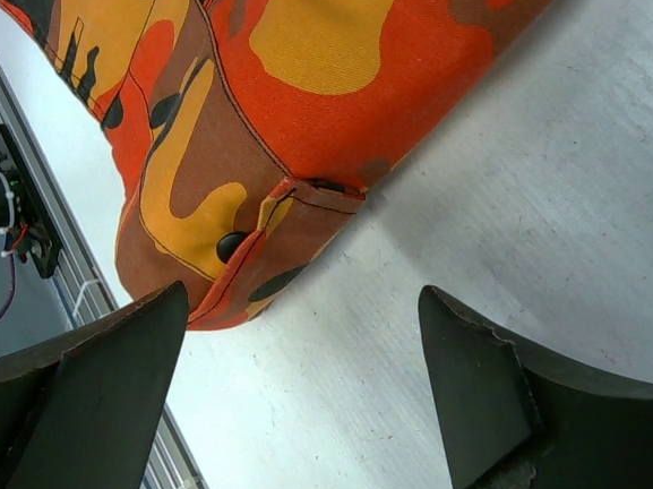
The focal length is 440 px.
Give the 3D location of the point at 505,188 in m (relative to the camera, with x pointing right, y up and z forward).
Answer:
(0.064, 0.020, 0.160)

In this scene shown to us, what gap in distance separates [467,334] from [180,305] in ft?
0.29

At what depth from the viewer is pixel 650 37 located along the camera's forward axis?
12.7 cm

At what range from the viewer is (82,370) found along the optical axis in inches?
3.28

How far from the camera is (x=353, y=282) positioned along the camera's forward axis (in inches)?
8.34

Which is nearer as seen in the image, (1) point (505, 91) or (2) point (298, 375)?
(1) point (505, 91)

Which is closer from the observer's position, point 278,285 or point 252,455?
point 278,285

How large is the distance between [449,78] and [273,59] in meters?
0.06

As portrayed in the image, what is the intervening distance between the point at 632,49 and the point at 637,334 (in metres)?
0.09

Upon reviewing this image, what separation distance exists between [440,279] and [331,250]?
0.06 metres

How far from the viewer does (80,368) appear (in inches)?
3.28

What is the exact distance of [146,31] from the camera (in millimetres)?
238

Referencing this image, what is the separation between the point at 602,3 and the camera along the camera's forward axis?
0.435 ft

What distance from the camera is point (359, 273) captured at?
209mm

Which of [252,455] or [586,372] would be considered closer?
[586,372]

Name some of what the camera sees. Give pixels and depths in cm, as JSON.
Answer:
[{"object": "trousers", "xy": [241, 246], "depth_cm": 17.2}]

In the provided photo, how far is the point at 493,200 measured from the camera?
163 mm

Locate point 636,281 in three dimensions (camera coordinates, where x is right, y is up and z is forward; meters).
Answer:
(0.097, -0.011, 0.138)
